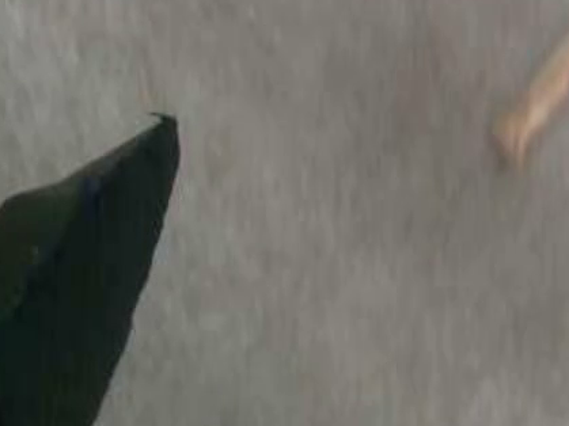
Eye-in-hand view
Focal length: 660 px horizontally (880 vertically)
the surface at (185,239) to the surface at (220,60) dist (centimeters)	7
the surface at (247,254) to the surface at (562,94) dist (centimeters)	18
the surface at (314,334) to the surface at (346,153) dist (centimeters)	8
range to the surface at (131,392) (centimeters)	37
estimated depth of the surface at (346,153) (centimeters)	35
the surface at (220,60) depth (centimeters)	36
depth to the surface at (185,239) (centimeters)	36
